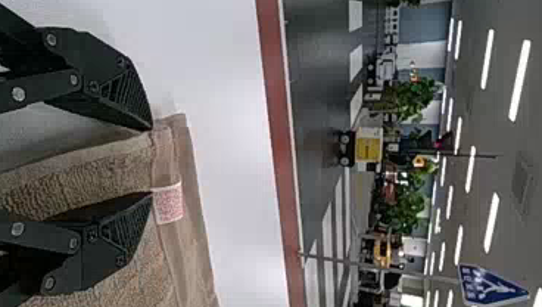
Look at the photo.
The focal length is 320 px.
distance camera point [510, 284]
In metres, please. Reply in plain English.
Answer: The range from the camera to point [510, 284] is 2.74 m.
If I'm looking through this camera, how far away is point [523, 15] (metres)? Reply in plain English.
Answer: From the viewpoint of this photo, point [523, 15] is 5.27 m away.
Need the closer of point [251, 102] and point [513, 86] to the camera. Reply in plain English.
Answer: Of point [251, 102] and point [513, 86], the shallower in depth is point [251, 102].
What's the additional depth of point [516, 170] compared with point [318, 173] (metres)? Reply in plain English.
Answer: Relative to point [318, 173], point [516, 170] is further back by 0.71 m.
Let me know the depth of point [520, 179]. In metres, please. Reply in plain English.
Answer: Point [520, 179] is at a depth of 4.82 m.
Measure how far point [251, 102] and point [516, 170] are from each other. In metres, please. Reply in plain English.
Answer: Measured in 3D, the distance from point [251, 102] to point [516, 170] is 6.01 m.
